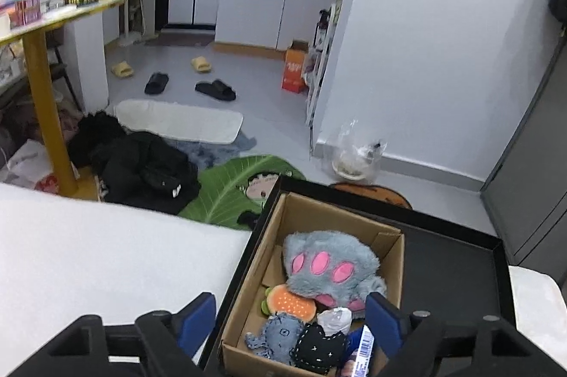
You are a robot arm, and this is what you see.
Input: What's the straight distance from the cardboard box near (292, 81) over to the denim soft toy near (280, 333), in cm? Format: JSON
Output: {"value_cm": 169.3}
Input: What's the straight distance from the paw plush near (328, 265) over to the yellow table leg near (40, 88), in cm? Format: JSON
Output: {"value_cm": 92.1}
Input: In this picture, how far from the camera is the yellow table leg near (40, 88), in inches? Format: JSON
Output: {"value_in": 25.6}
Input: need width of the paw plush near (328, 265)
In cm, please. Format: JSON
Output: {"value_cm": 8.4}
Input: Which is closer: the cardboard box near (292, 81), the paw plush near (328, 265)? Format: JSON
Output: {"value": "paw plush"}
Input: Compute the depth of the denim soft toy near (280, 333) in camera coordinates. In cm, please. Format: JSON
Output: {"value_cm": 32.3}
